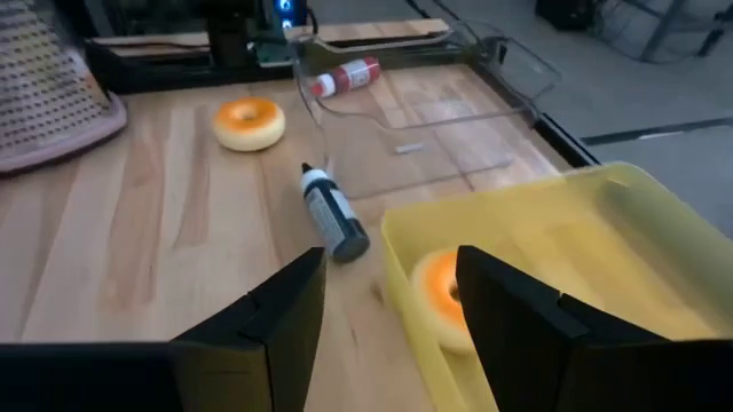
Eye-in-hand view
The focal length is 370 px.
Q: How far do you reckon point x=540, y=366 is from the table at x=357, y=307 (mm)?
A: distance from point x=540, y=366 to the table at x=357, y=307 is roughly 240 mm
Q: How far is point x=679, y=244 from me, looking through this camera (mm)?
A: The camera is separated from point x=679, y=244 by 320 mm.
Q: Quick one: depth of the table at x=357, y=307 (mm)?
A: The table at x=357, y=307 has a depth from the camera of 297 mm.
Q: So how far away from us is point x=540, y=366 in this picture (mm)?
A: From where the picture was taken, point x=540, y=366 is about 67 mm away.
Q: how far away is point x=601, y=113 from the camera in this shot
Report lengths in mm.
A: The estimated depth of point x=601, y=113 from the camera is 2131 mm.
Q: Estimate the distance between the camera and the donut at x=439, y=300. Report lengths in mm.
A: The donut at x=439, y=300 sits 276 mm from the camera.
